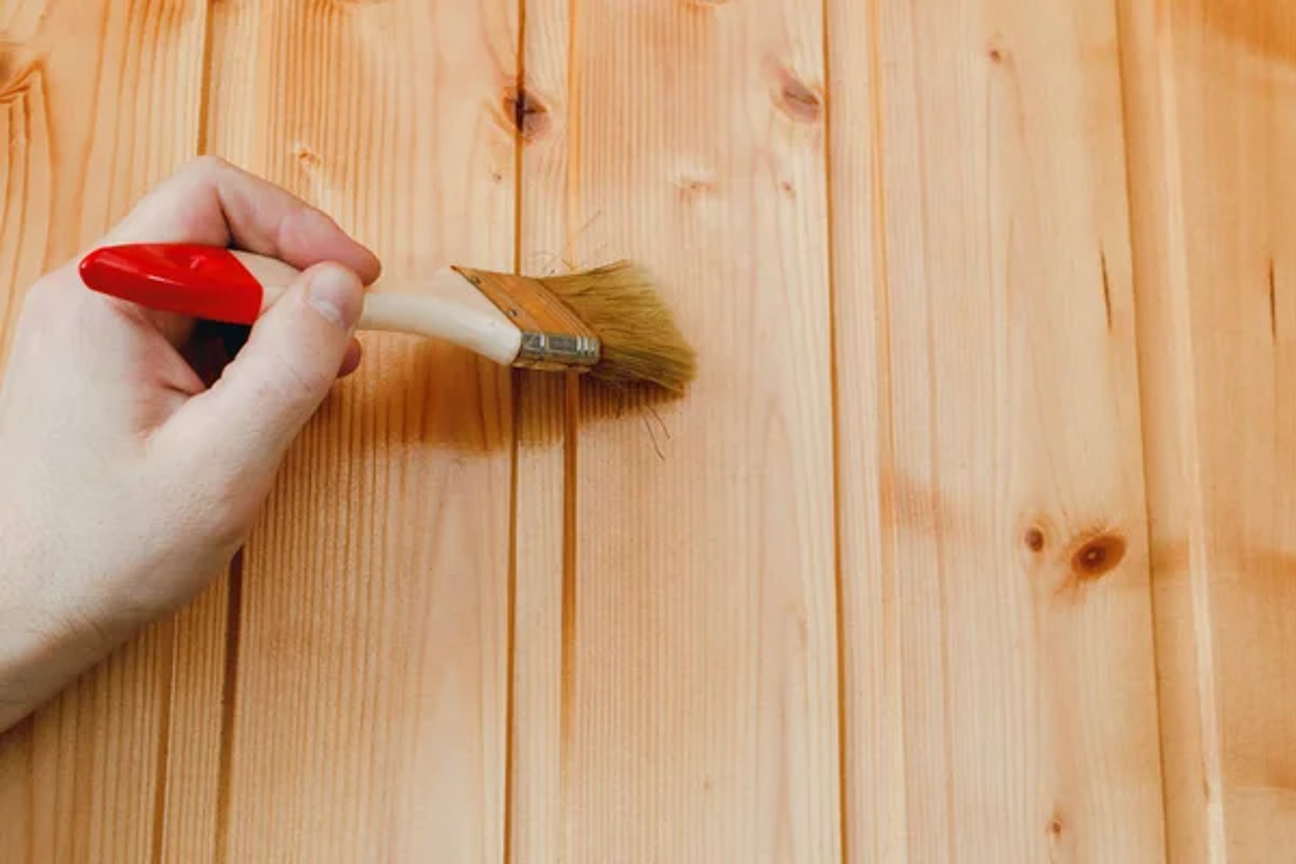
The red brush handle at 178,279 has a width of two centimetres.
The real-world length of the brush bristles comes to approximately five centimetres.
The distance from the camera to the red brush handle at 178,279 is fifty-seven centimetres.
